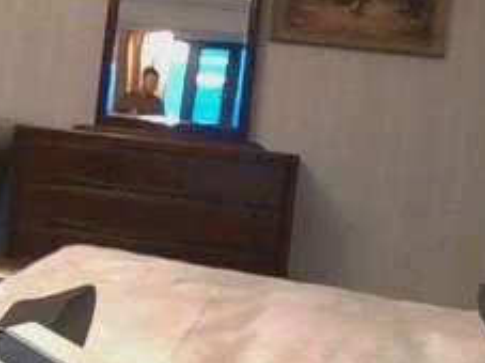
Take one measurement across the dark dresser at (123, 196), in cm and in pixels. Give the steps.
Real size ≈ 111.2 cm
Edge pixels: (12, 189), (291, 208)
Apparent size = √((291 − 12)² + (208 − 189)²) = 280 px
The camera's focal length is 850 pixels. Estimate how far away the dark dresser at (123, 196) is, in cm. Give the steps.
Depth = focal length × real size ÷ apparent size = 850 × 111.2 ÷ 280 = 337.6 cm
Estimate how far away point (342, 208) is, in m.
3.798
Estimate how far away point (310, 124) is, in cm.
382.1
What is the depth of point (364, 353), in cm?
124.4
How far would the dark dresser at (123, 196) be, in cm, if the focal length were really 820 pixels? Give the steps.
Depth = focal length × real size ÷ apparent size = 820 × 111.2 ÷ 280 = 325.7 cm
